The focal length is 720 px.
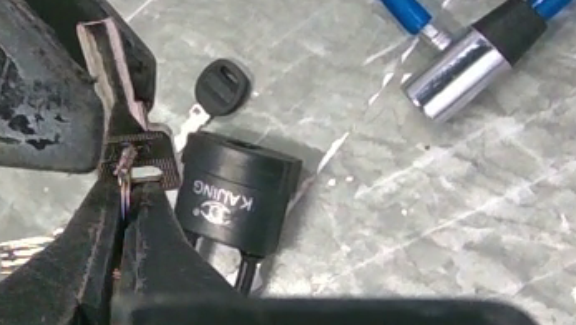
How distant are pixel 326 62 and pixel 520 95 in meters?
0.088

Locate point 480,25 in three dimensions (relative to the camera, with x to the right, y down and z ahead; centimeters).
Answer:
(7.8, -5.8, 31.4)

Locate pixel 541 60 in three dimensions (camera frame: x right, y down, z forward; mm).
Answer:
(106, -44, 326)

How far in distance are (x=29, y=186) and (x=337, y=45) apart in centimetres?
20.4

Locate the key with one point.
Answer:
(112,80)

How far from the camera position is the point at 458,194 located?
337 mm

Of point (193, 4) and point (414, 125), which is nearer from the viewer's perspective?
point (414, 125)

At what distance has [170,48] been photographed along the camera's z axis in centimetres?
38.9

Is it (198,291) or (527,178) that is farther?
(527,178)

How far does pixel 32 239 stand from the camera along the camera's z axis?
0.418 meters

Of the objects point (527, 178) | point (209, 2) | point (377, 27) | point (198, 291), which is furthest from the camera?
point (209, 2)

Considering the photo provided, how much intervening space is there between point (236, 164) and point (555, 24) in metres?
0.150

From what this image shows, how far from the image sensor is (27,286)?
0.282 feet

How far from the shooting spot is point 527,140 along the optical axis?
328 mm

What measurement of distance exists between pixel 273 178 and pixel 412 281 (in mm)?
77

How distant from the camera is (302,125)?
36.2 centimetres

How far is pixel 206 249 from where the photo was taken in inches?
14.78

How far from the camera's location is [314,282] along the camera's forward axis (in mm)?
358
